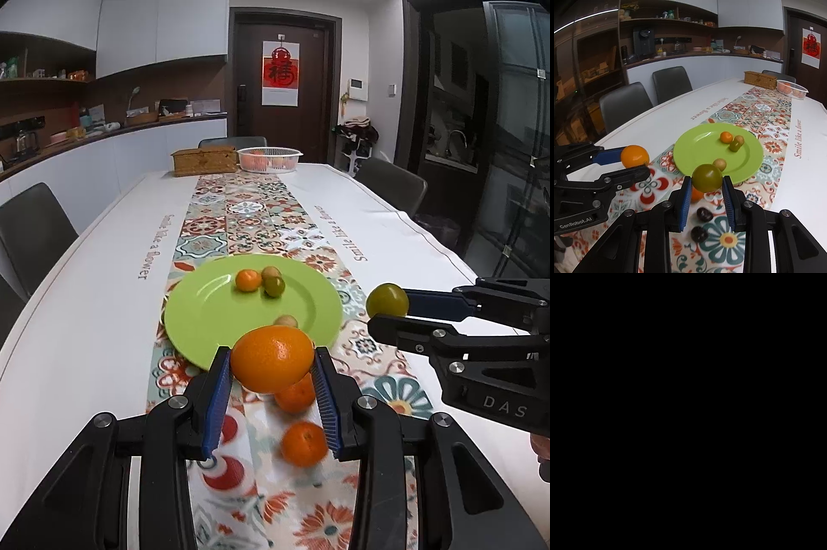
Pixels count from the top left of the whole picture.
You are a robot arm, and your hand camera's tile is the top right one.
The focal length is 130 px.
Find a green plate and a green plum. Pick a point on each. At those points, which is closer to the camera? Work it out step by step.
Green plate: pixel (705, 147), depth ≈ 33.5 cm
Green plum: pixel (707, 178), depth ≈ 11.1 cm
Compare the depths: 11.1 < 33.5
Closer: green plum
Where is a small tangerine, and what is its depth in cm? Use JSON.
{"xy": [726, 137], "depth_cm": 32.9}
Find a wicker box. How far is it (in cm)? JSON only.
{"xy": [760, 77], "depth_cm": 82.1}
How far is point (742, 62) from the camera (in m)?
1.60
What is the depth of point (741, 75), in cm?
173.4
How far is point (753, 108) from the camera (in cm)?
53.4
